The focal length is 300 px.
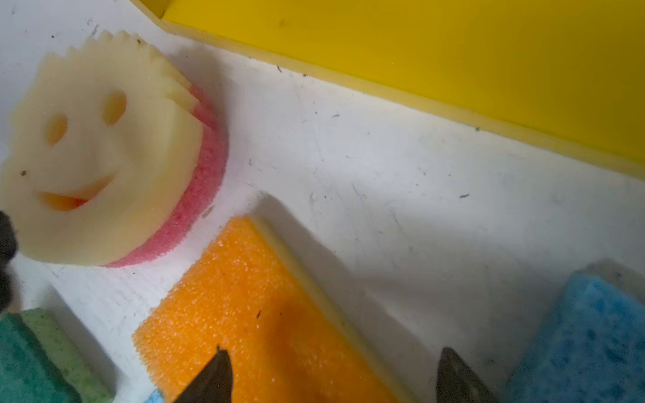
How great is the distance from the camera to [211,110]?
0.542ft

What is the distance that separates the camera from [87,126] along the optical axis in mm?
140

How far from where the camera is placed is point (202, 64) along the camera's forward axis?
17.4 centimetres

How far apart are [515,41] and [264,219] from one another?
0.417 ft

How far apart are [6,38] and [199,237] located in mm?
238

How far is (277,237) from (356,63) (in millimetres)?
81

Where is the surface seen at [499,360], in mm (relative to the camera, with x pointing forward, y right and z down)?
(108, 65, 54)

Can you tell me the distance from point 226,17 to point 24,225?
0.132 meters

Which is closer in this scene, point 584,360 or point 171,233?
point 584,360

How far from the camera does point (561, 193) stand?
11.0 cm

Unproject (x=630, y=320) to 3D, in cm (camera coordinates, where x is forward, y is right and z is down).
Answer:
(8.8, 9.5, 3.4)

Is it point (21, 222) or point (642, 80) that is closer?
point (642, 80)

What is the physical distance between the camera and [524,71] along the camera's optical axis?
0.111m

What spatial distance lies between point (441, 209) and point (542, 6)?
0.085 metres

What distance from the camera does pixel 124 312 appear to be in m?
0.160

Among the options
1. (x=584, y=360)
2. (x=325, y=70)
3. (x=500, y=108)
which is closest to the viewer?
(x=584, y=360)

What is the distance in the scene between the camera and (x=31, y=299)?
0.180 meters

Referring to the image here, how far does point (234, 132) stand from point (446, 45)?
108 mm

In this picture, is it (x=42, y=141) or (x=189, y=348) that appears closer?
(x=189, y=348)

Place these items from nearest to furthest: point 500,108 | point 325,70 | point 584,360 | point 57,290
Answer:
point 584,360
point 500,108
point 325,70
point 57,290

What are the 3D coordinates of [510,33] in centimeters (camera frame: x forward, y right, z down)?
(11.4, 7.5, -6.3)

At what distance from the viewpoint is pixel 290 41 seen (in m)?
0.144

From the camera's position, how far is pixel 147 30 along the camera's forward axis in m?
0.193
